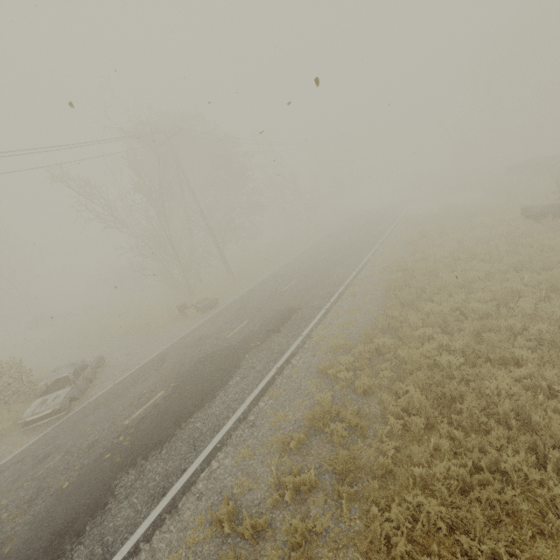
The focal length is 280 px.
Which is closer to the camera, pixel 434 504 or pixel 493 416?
pixel 434 504

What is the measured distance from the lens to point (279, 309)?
1400cm

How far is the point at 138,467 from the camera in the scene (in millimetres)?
7156

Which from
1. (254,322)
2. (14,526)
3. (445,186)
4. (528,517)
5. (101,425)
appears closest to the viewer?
(528,517)

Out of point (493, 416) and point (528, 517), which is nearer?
point (528, 517)

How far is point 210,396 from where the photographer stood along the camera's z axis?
9039 millimetres

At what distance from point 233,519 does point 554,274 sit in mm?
12420

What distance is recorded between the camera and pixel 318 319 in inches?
472

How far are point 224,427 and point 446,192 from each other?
31586mm

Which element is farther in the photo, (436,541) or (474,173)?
(474,173)

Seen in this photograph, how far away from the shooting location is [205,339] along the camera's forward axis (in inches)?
525

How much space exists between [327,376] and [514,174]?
31980 millimetres

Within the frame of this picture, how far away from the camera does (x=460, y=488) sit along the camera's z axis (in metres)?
4.93

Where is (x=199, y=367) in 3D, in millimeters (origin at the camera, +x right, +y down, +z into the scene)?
(-3171, 3411, 10969)

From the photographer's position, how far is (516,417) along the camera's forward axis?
5891mm

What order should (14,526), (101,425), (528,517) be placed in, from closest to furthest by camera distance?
(528,517) < (14,526) < (101,425)

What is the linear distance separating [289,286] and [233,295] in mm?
4685

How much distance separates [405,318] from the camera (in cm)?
1045

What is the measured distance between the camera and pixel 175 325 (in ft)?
56.5

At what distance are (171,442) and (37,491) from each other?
3637 mm

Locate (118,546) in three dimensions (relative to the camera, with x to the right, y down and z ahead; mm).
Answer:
(-3178, 5245, 5512)
